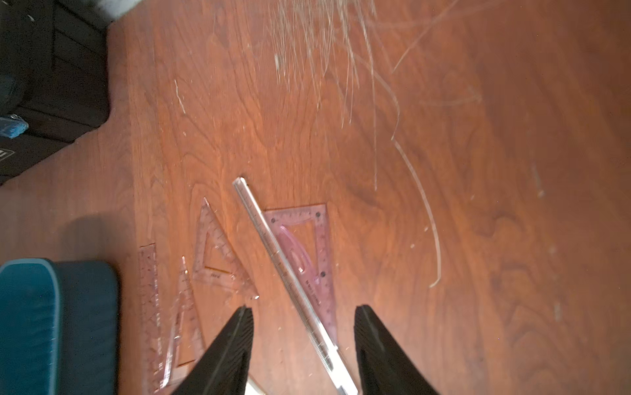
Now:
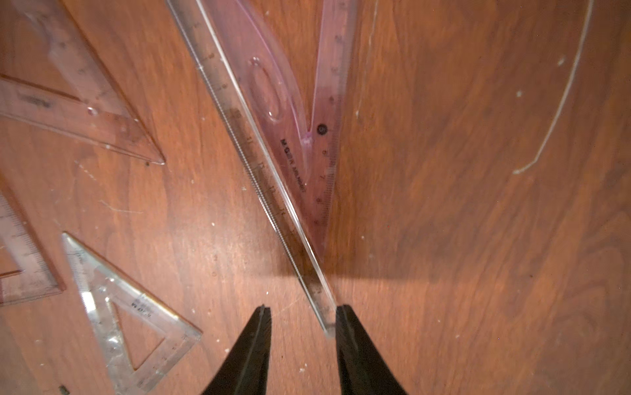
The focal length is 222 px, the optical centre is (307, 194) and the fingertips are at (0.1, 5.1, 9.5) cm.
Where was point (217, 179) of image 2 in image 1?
[280, 303]
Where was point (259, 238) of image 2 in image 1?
[301, 337]
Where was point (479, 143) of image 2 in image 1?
[403, 272]
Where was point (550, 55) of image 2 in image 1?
[419, 227]
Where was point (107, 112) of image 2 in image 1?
[238, 277]
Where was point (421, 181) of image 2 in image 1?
[379, 296]
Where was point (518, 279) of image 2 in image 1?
[472, 362]
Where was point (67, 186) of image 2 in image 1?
[219, 312]
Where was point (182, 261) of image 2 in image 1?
[265, 353]
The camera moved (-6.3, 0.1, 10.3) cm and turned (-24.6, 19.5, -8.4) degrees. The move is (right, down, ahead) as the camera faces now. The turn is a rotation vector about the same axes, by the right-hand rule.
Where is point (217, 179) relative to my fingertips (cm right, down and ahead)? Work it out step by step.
In image 1: (280, 303)
Lens distortion: small
Corrected for the turn = (280, 303) rotated by (24.6, -19.5, 8.4) degrees = (194, 195)
Disparity in x = 194 - 217 = -23 px
Pixels from centre = 194 - 307 = -113 px
Depth = (focal length * move right - pixels from centre * move ahead) / disparity = (222 * (-6.3) - (-113) * 10.3) / (-23) = (-1398.6 - (-1163.9)) / (-23) = -234.7 / (-23) = 10.2 cm
Right of the camera = (x - centre x) * depth / focal length = (217 - 307) * 10.2 / 222 = -4.1 cm
Down from the camera = (y - centre y) * depth / focal length = (179 - 194) * 10.2 / 222 = -0.7 cm
Offset = (right, down, depth) - fingertips = (-4.1, -0.7, 10.2) - (0.1, 5.1, 9.5) = (-4.2, -5.8, 0.7) cm
Is that point where the fingertips would close? no
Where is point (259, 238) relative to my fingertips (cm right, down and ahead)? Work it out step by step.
In image 1: (301, 337)
Lens distortion: small
Corrected for the turn = (301, 337) rotated by (24.6, -19.5, 8.4) degrees = (215, 224)
Disparity in x = 215 - 259 = -44 px
Pixels from centre = 215 - 307 = -92 px
Depth = (focal length * move right - pixels from centre * move ahead) / disparity = (222 * (-6.3) - (-92) * 10.3) / (-44) = (-1398.6 - (-947.6)) / (-44) = -451 / (-44) = 10.2 cm
Right of the camera = (x - centre x) * depth / focal length = (259 - 307) * 10.2 / 222 = -2.2 cm
Down from the camera = (y - centre y) * depth / focal length = (238 - 194) * 10.2 / 222 = 2.0 cm
Offset = (right, down, depth) - fingertips = (-2.2, 2.0, 10.2) - (0.1, 5.1, 9.5) = (-2.3, -3.1, 0.7) cm
Is that point where the fingertips would close? no
